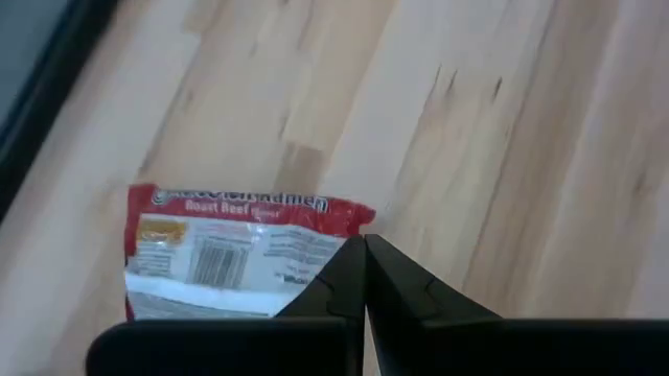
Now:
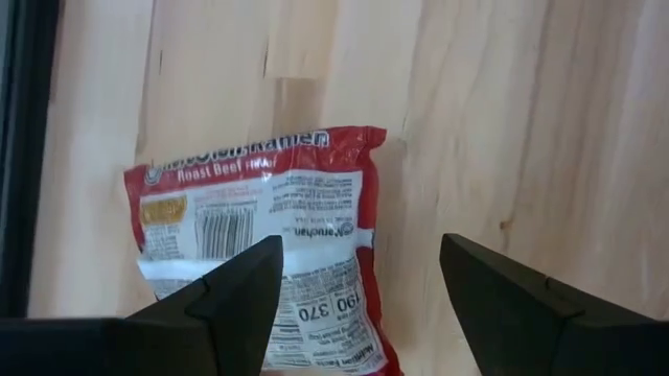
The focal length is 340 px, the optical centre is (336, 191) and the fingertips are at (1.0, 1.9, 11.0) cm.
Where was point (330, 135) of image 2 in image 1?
[329, 203]
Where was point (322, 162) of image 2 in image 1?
[318, 224]
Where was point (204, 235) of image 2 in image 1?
[199, 262]
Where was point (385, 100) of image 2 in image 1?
[376, 184]
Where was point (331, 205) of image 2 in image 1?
[318, 261]
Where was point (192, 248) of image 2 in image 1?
[184, 270]
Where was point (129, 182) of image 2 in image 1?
[132, 197]
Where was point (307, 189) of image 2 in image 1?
[301, 243]
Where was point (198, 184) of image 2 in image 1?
[203, 215]
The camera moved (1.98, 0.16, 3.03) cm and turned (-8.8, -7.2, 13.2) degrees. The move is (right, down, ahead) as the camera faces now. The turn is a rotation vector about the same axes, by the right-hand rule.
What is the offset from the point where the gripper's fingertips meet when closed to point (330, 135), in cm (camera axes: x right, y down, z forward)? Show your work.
Match in image 1: (329, 203)
Lens distortion: small
Without the rotation = (329, 203) rotated by (8.8, 7.2, -13.2) degrees = (369, 147)
Shift in x = 369 - 330 = 39 px
Pixels from centre = 369 - 336 = 33 px
Depth = (focal length · move right - pixels from centre · move ahead) / shift = (340 · 1.98 - 33 · 3.03) / 39 = (673.2 - 99.99) / 39 = 573.21 / 39 = 14.7 cm
Right of the camera = (x - centre x) · depth / focal length = (330 - 336) · 14.7 / 340 = -0.3 cm
Down from the camera = (y - centre y) · depth / focal length = (135 - 191) · 14.7 / 340 = -2.4 cm
From the fingertips = (right, down, depth) - fingertips = (-0.3, -2.4, 14.7) - (1.0, 1.9, 11.0) = (-1.3, -4.3, 3.7) cm
Between the fingers? no
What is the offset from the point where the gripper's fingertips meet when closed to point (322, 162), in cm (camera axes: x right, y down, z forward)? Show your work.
Match in image 1: (318, 224)
Lens distortion: small
Without the rotation = (318, 224) rotated by (8.8, 7.2, -13.2) degrees = (362, 170)
Shift in x = 362 - 322 = 40 px
Pixels from centre = 362 - 336 = 26 px
Depth = (focal length · move right - pixels from centre · move ahead) / shift = (340 · 1.98 - 26 · 3.03) / 40 = (673.2 - 78.78) / 40 = 594.42 / 40 = 14.9 cm
Right of the camera = (x - centre x) · depth / focal length = (322 - 336) · 14.9 / 340 = -0.6 cm
Down from the camera = (y - centre y) · depth / focal length = (162 - 191) · 14.9 / 340 = -1.3 cm
From the fingertips = (right, down, depth) - fingertips = (-0.6, -1.3, 14.9) - (1.0, 1.9, 11.0) = (-1.6, -3.2, 3.9) cm
Between the fingers? no
